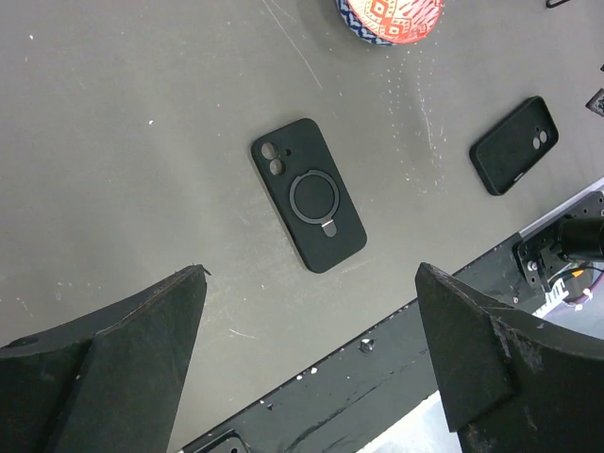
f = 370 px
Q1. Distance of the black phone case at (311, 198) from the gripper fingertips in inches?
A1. 9.1 inches

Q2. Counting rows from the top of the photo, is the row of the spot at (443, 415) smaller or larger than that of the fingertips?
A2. larger

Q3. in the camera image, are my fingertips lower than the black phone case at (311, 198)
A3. yes

